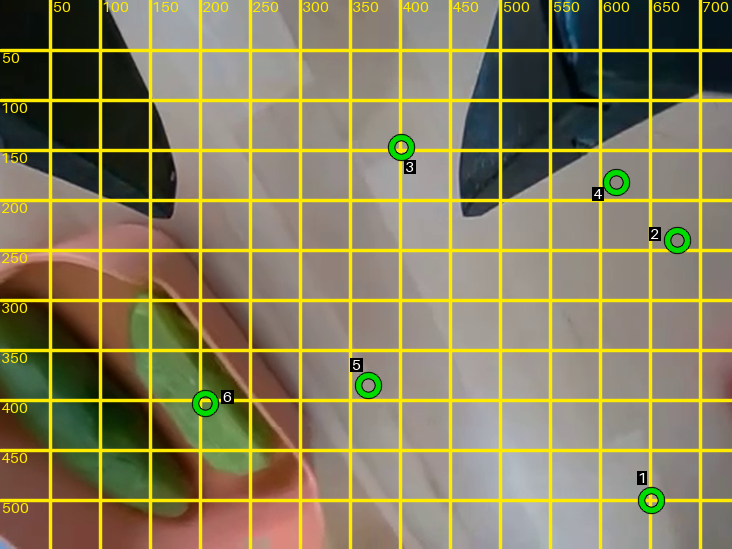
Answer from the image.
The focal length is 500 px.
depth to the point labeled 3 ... 0.246m
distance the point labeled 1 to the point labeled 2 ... 0.209m
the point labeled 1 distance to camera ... 0.361m
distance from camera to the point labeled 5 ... 0.308m
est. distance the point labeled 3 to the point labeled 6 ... 0.164m
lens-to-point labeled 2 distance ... 0.272m
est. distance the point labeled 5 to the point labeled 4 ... 0.181m
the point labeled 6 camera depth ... 0.254m
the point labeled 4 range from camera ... 0.257m
